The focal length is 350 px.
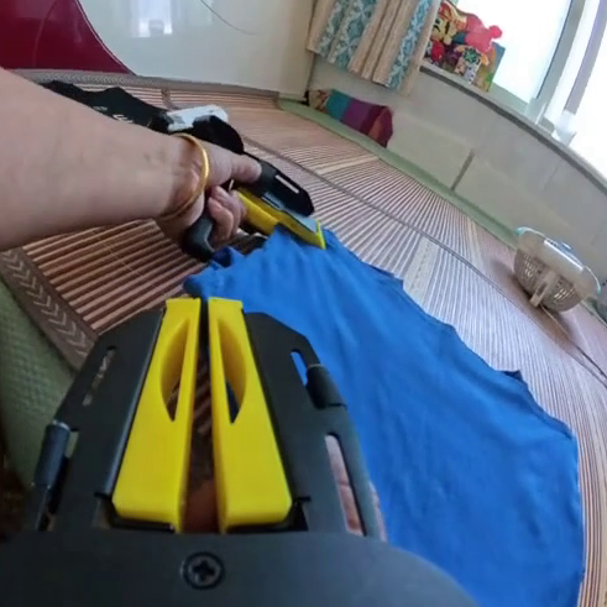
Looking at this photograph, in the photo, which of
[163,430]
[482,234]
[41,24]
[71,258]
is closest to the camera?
[163,430]

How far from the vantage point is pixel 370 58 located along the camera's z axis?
5.149 feet

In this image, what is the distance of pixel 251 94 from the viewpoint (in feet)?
4.581

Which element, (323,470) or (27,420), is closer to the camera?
(323,470)

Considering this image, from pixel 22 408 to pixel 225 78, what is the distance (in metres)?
1.437

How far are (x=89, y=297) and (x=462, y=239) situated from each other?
105.0 centimetres

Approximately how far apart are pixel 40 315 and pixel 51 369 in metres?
0.048

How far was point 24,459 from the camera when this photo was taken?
0.191m

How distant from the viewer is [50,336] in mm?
212

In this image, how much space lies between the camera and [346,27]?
1.544 meters

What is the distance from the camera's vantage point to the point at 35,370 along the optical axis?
201 mm

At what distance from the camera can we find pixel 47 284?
0.240 metres

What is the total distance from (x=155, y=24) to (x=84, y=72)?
0.301 meters

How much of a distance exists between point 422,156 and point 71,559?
82.34 inches

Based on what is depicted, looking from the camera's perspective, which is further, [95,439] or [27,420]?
[27,420]

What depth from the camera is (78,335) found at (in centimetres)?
22.6

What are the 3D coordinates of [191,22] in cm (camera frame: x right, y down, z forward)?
(-31.3, -97.1, 92.1)

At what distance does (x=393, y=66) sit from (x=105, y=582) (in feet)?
6.686

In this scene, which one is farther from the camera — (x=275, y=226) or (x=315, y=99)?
(x=315, y=99)

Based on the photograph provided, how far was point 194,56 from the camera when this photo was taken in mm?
1020

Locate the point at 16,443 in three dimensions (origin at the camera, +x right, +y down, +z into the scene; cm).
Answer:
(-21.7, 11.5, 19.3)

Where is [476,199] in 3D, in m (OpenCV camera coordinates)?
(0.973, -0.546, 1.799)

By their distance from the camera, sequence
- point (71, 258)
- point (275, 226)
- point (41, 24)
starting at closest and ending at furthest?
1. point (71, 258)
2. point (275, 226)
3. point (41, 24)
